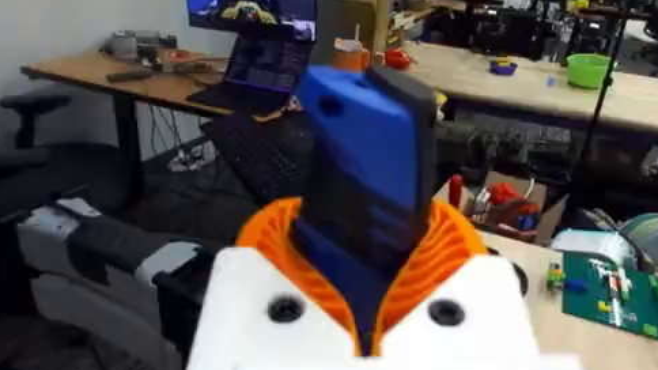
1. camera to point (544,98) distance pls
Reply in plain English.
About 2.08 meters from the camera.
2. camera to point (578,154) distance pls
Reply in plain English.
About 2.58 meters from the camera.
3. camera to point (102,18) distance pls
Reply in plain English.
About 2.33 meters from the camera.
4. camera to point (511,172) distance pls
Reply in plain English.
About 2.72 meters from the camera.
